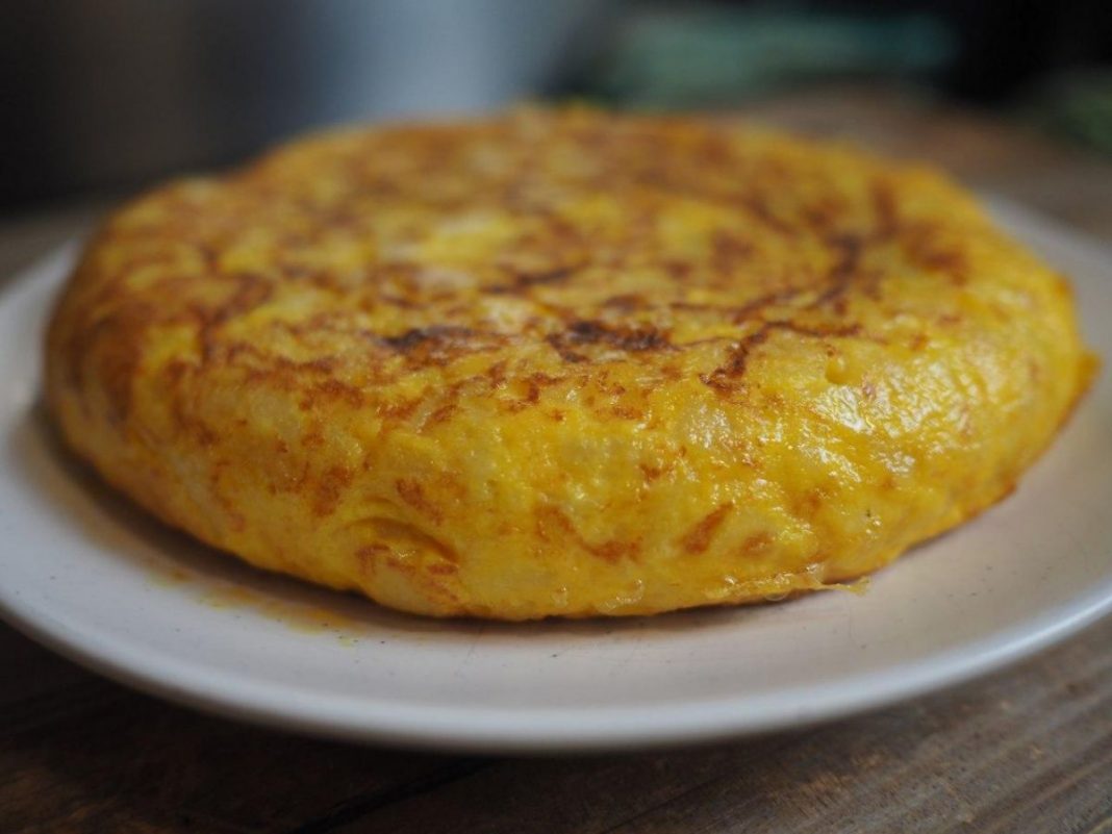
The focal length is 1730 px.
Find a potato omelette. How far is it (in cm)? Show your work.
Position in the image: (560, 364)
Edges: (47, 357), (1090, 364)
Size in the image = sqrt((1090 - 47)^2 + (364 - 357)^2) = 1043 px
Actual size ≈ 20.5 cm
Depth = focal length * actual size / size in the image = 1730 * 20.5 / 1043 = 34.0 cm
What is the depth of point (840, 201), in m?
0.421
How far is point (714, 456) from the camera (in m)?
0.313
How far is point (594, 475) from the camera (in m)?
0.312
